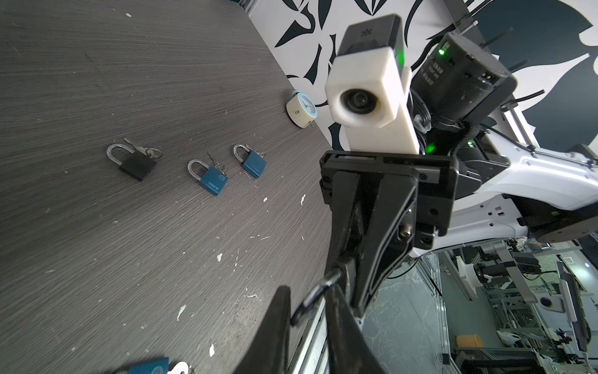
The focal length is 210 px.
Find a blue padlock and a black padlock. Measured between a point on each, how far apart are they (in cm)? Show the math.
Blue padlock: at (215, 178), depth ≈ 34.5 cm
Black padlock: at (138, 164), depth ≈ 27.8 cm
Gap across the image ≈ 7.5 cm
Depth gap = 34.5 − 27.8 = 6.7 cm
Distance = √(gap across the image² + depth gap²) = √(7.5² + 6.7²) = 10.1 cm
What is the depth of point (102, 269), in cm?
22.3
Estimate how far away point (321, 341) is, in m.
0.375
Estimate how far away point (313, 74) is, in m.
0.722
